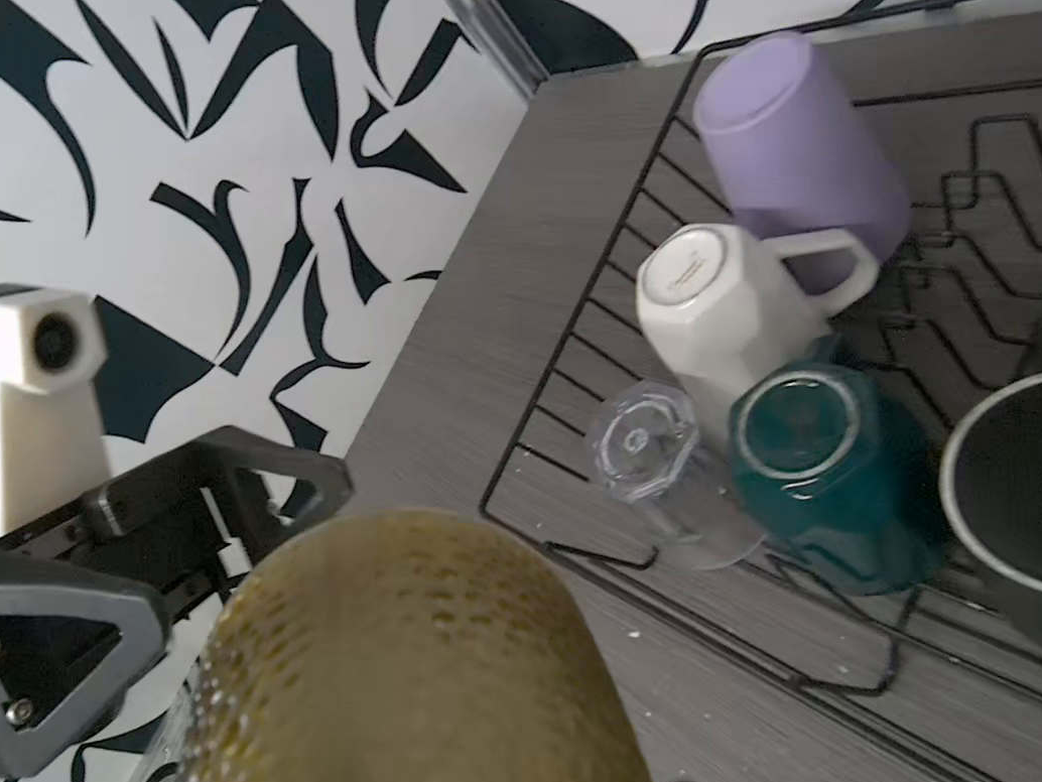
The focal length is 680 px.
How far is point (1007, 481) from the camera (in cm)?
23.8
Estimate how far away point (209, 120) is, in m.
0.632
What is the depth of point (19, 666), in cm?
20.7
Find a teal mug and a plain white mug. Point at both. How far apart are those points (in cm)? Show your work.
Teal mug: pixel (830, 444), depth ~ 26.8 cm
Plain white mug: pixel (730, 318), depth ~ 33.8 cm
Offset in the image plane ~ 5.8 cm
Depth offset = 33.8 - 26.8 = 7.0 cm
Distance = sqrt(offset in the image plane**2 + depth offset**2) = sqrt(5.8**2 + 7.0**2) = 9.1 cm
